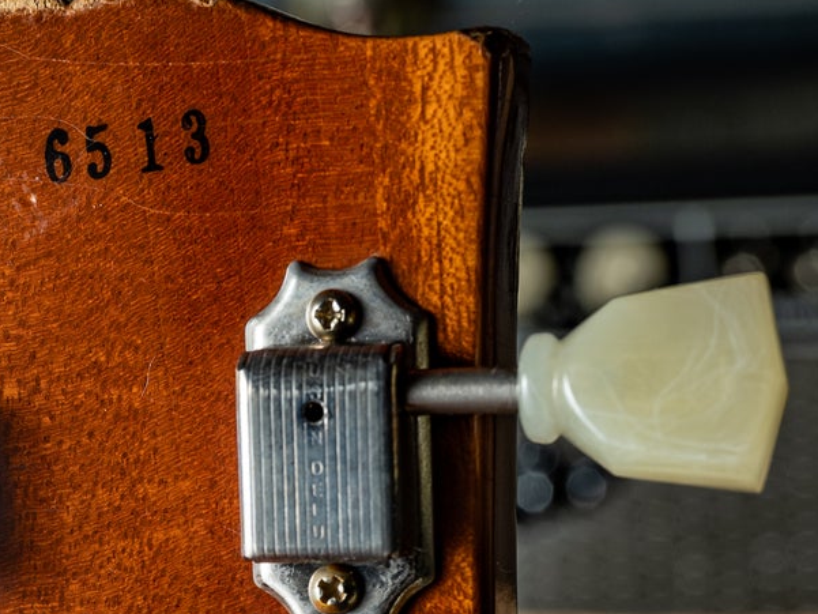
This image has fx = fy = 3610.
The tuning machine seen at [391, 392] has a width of 2.9cm.
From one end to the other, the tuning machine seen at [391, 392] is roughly 5.2cm.
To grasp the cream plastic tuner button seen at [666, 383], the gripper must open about 1.8cm.
